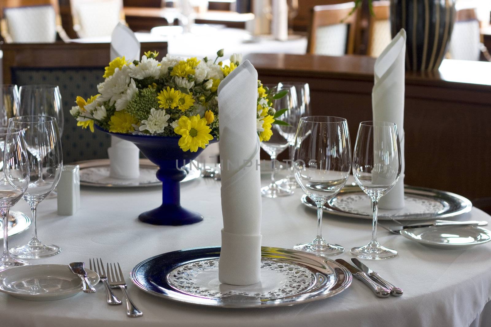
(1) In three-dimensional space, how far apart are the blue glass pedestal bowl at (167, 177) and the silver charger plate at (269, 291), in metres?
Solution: 0.419 m
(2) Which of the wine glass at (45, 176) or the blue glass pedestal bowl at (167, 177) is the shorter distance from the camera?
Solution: the wine glass
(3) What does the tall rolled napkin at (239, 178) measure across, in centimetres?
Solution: 5.2 cm
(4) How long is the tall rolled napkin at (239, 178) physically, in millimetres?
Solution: 305 mm
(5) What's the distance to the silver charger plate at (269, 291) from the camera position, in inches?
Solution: 49.9 in
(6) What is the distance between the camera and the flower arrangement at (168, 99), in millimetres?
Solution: 1491 mm
